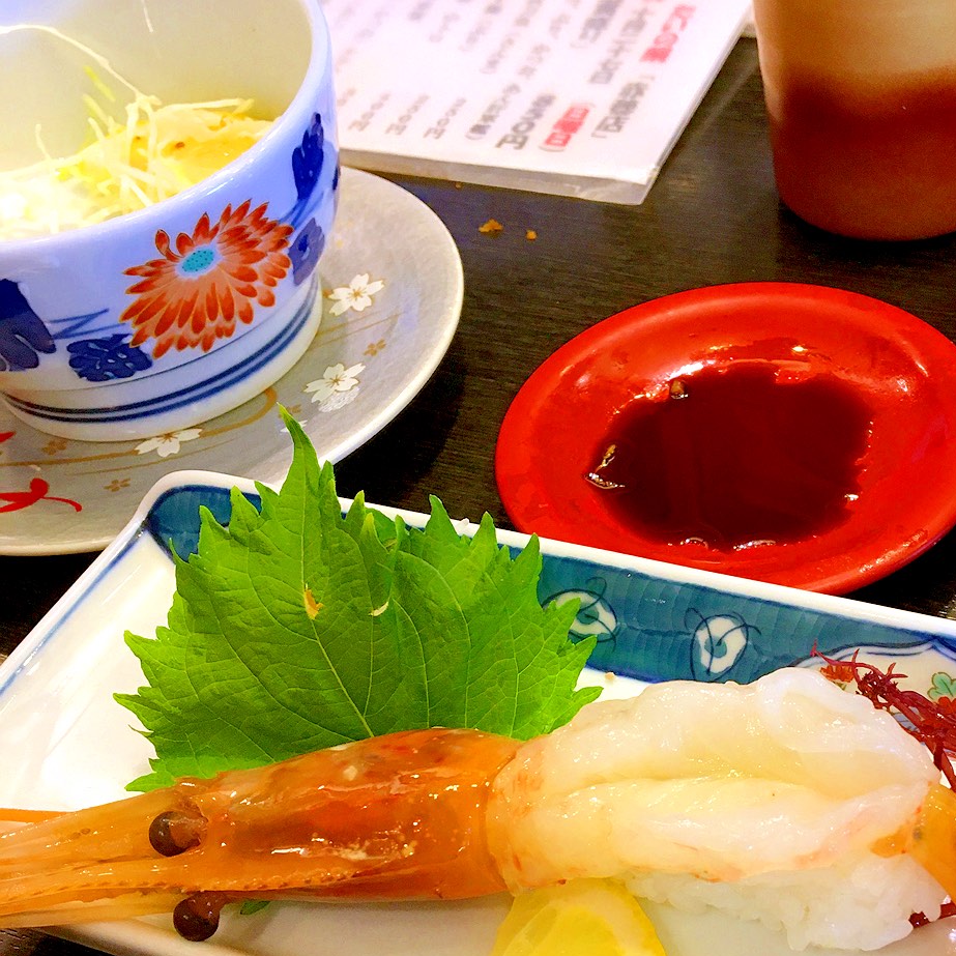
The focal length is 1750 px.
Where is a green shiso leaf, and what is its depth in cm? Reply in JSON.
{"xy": [344, 632], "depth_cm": 27.6}
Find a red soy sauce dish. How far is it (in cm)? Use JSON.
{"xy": [750, 436], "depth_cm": 33.0}
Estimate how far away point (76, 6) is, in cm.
35.6
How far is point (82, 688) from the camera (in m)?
0.294
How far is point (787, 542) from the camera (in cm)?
30.9
